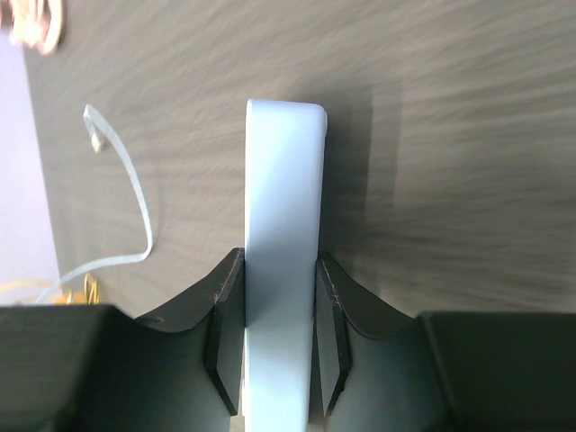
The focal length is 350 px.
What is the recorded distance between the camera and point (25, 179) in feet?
2.230

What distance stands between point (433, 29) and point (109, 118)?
1.072 feet

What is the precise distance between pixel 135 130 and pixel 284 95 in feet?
0.625

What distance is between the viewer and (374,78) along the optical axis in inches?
5.17

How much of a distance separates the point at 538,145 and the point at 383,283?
72 millimetres

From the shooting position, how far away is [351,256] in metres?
0.152

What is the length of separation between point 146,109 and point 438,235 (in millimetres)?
248

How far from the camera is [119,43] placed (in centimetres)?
30.2

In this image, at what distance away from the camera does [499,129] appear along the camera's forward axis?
0.343 feet

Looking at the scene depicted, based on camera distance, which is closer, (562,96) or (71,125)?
(562,96)

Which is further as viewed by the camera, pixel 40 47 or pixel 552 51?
pixel 40 47

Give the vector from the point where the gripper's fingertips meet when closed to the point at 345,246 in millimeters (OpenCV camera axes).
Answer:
(27, -5, 5)

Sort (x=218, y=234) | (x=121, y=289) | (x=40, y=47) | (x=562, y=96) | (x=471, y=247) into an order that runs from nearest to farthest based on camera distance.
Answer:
(x=562, y=96), (x=471, y=247), (x=218, y=234), (x=121, y=289), (x=40, y=47)

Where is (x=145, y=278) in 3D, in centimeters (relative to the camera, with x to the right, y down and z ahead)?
(-14.0, 6.1, 34.0)

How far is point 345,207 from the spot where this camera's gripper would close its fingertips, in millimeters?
34

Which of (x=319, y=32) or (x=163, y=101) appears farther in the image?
(x=163, y=101)

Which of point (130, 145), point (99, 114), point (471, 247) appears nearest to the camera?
point (471, 247)

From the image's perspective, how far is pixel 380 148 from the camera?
134mm

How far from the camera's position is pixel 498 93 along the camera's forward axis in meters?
0.103

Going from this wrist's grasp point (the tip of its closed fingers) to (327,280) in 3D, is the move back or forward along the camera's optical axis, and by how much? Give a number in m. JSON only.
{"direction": "back", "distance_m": 0.044}

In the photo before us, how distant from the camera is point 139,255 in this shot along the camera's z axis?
1.115 ft

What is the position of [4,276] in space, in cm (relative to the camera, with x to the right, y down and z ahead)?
(-55.2, 11.8, 67.5)

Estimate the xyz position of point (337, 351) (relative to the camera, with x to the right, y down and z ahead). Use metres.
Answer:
(0.009, 0.026, 0.067)

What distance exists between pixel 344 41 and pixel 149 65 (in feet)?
0.607

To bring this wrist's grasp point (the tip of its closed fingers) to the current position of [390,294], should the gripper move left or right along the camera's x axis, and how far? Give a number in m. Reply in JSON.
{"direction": "right", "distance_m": 0.043}

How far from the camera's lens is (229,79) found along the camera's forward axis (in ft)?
0.644

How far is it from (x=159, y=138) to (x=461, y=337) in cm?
27.5
